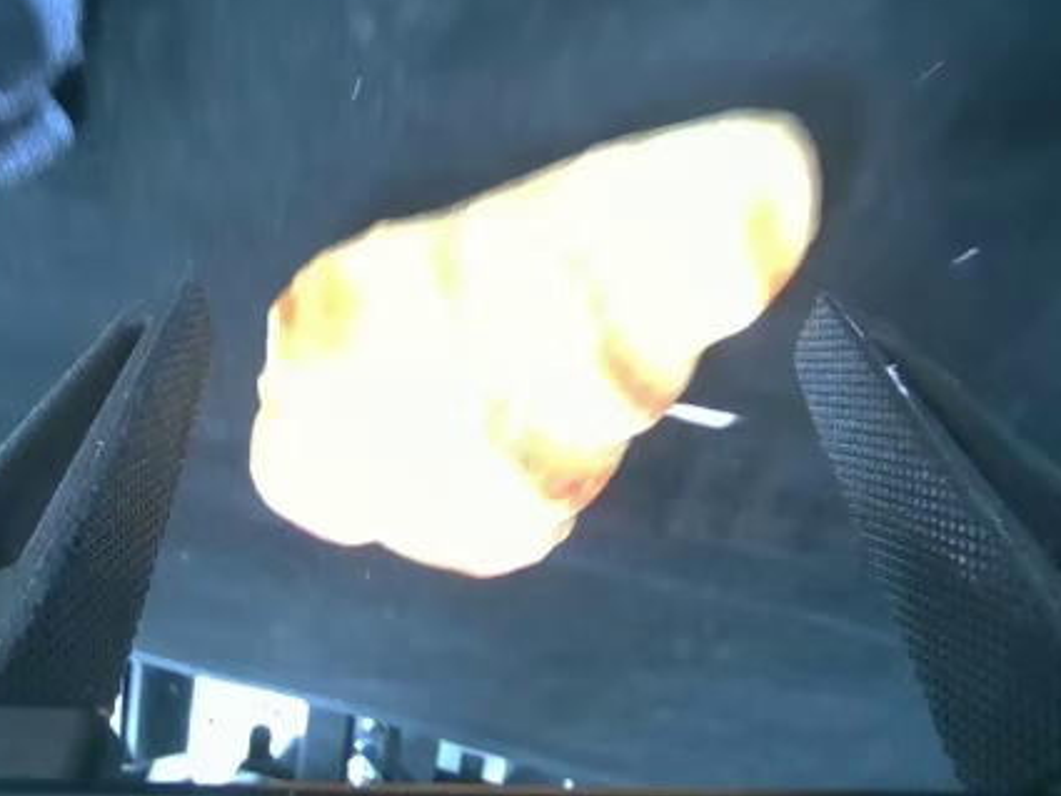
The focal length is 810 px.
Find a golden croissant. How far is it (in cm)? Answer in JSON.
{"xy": [490, 335], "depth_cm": 15.3}
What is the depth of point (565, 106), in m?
0.15
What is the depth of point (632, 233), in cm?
14.1
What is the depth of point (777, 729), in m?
0.26
